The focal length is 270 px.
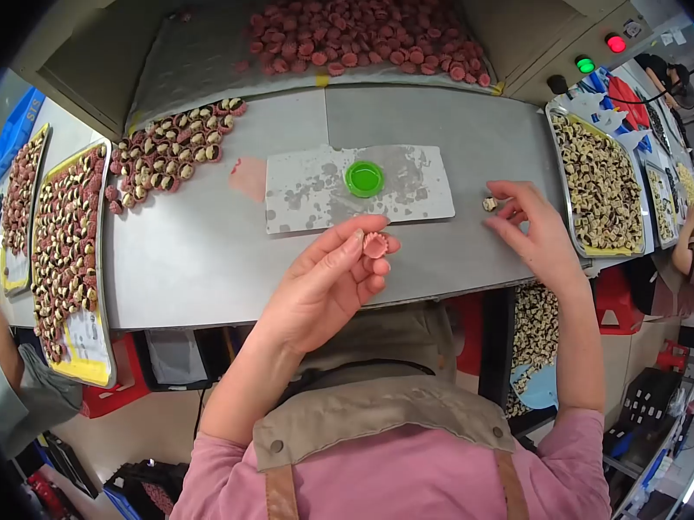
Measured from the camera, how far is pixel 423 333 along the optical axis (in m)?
0.401

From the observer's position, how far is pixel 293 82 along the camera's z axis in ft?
0.863

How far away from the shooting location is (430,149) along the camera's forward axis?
10.63 inches

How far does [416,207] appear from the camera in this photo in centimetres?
26.4

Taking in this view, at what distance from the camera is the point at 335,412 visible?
0.659 feet

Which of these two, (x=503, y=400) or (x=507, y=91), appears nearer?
(x=507, y=91)

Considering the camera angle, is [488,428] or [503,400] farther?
[503,400]

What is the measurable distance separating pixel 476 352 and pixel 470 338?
46mm

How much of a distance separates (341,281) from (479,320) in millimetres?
538

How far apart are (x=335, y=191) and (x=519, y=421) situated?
86.5cm

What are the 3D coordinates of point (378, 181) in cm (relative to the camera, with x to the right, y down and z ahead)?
(3.1, -7.8, 25.7)

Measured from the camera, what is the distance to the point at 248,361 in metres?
0.231

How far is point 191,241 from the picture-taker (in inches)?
10.13

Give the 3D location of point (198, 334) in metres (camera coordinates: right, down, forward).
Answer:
(-0.412, 0.201, 0.631)

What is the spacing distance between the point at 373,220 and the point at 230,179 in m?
0.174

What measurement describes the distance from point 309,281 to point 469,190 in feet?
0.702

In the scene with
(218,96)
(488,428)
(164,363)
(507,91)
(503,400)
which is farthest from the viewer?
(164,363)

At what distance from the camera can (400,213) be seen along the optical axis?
26.3 centimetres

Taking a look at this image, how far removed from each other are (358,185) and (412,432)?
0.235 m

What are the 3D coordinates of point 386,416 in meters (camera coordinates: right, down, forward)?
(0.029, 0.119, 0.177)

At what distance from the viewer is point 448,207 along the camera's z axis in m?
0.265

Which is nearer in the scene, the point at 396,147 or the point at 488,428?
the point at 488,428

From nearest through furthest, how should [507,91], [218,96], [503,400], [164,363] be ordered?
[218,96], [507,91], [503,400], [164,363]
